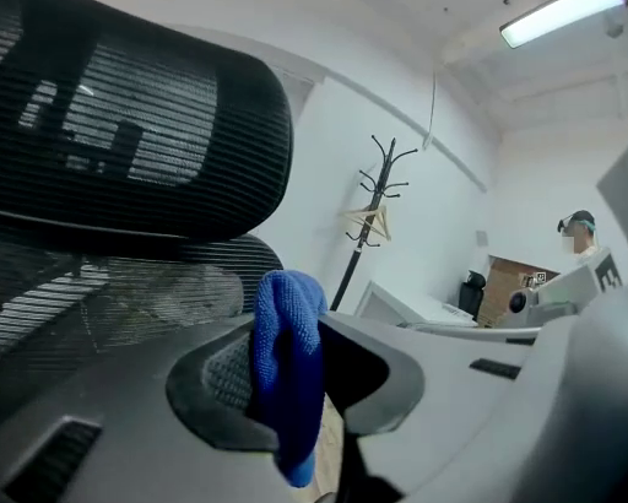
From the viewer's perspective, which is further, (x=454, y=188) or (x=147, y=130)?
(x=454, y=188)

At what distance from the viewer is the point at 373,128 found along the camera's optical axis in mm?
1216

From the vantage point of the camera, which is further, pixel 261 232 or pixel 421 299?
pixel 421 299

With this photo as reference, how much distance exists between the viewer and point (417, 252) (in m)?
1.640

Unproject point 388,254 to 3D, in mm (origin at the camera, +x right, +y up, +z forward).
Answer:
(620, -34, 1529)

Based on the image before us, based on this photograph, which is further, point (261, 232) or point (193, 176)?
point (261, 232)

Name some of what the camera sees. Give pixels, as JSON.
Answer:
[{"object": "mesh panels", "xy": [84, 122]}]

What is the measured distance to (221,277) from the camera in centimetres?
16.1

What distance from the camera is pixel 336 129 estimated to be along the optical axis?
3.737 feet

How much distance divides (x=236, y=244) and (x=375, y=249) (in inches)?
56.41

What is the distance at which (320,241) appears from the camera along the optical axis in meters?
1.309

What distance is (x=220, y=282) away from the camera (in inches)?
6.34

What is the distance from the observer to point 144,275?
100 millimetres

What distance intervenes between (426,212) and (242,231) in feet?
6.021

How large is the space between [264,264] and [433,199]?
1870mm

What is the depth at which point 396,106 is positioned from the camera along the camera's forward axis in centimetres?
118.1

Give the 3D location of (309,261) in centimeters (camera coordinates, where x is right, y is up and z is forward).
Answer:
(-3.0, -7.5, 132.3)
